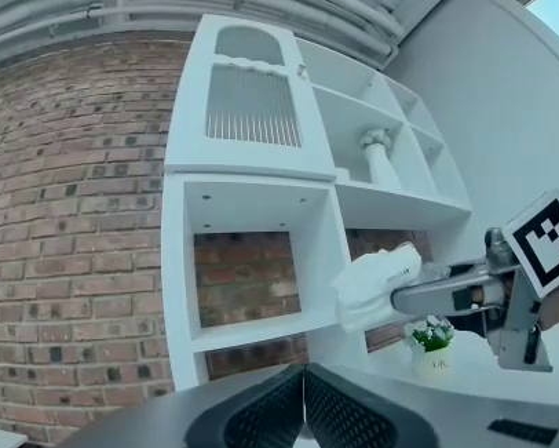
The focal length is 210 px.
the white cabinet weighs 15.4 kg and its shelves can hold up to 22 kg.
Prompt: Pick the nearer of the surface at (426, 104) and the spot at (373, 281).
Response: The spot at (373, 281).

Prompt: Depth-wise, which is further back, the surface at (328, 379) or the surface at (219, 79)?
Response: The surface at (219, 79).

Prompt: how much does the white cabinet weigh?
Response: 15.4 kg

Prompt: In terms of distance to the camera, which is greater: the surface at (493, 283) or the surface at (340, 150)?
Response: The surface at (340, 150).

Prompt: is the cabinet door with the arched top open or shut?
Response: shut

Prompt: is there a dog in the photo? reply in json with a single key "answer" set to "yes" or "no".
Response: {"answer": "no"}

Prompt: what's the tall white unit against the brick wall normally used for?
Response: storing and displaying things

